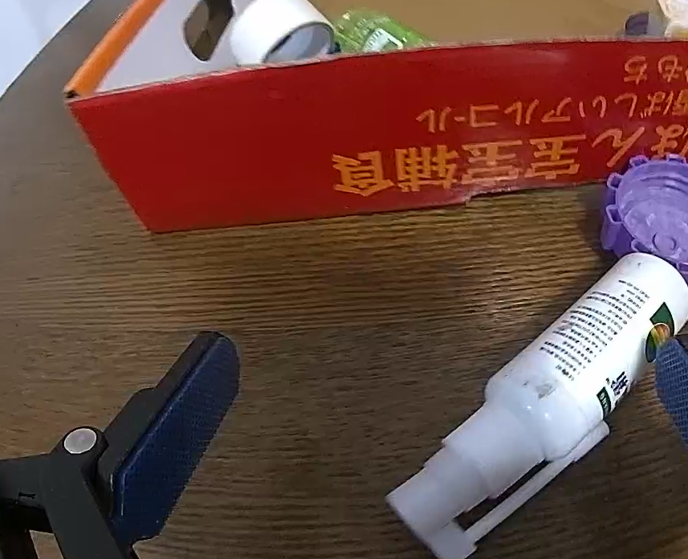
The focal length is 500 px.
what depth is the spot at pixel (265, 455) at 139 millimetres
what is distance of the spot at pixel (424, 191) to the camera 168 millimetres
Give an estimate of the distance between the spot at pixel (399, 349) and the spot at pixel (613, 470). 73 millimetres
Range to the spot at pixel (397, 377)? 145 millimetres
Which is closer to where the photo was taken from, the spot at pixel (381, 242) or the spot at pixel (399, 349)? the spot at pixel (399, 349)
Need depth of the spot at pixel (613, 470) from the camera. 114 millimetres
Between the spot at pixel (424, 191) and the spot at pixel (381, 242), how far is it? 23 millimetres
